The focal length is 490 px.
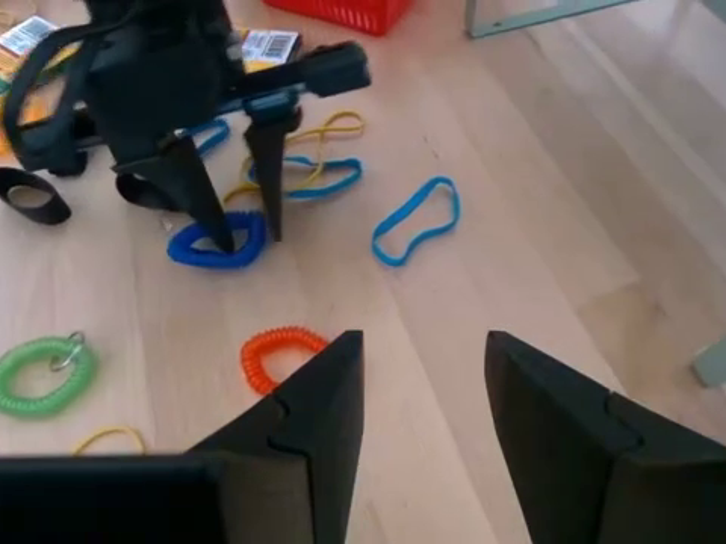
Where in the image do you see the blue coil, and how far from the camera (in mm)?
[214, 247], 300 mm

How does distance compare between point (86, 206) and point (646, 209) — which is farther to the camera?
point (86, 206)

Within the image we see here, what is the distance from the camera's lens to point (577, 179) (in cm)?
31.6

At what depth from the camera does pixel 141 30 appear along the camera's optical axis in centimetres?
21.5

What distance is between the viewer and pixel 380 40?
1.310 ft

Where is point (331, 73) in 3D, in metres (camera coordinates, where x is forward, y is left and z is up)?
(0.256, 0.016, 0.104)

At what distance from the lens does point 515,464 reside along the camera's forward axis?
0.288 feet

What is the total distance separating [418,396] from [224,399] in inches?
3.92

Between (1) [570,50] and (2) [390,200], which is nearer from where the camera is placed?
(2) [390,200]

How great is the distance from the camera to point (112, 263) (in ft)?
0.997

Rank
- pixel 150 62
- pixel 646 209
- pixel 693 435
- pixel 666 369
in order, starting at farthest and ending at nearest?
pixel 646 209 > pixel 666 369 > pixel 150 62 > pixel 693 435

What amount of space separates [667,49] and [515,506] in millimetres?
369

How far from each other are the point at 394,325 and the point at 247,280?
9.1 centimetres

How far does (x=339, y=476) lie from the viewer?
0.251 ft

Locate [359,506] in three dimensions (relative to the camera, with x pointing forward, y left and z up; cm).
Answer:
(22.6, 0.1, -10.8)

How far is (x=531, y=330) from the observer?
0.264 m

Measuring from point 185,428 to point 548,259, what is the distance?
0.723 ft

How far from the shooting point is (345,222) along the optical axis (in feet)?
1.013
